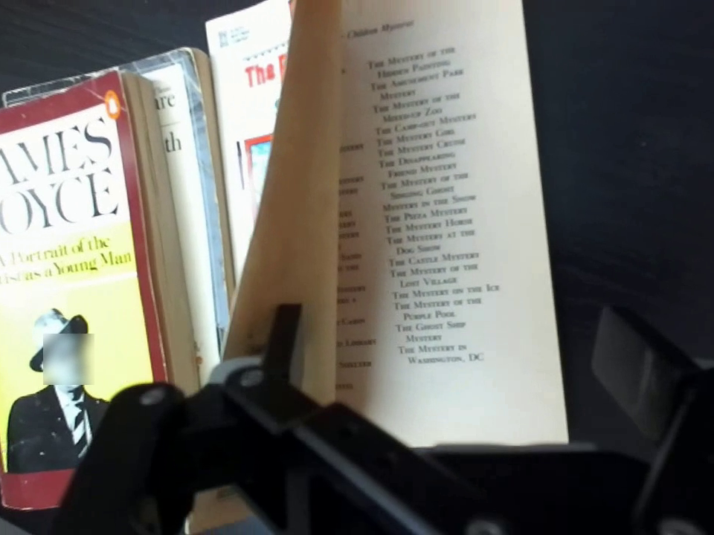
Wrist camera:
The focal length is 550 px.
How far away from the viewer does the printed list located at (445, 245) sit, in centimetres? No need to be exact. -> 23 centimetres.
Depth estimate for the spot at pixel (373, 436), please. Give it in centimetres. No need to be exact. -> 9 centimetres.
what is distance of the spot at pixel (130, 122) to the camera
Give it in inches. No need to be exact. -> 9 inches.
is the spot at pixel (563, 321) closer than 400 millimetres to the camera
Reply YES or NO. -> YES.
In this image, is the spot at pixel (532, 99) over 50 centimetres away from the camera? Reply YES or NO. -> NO.
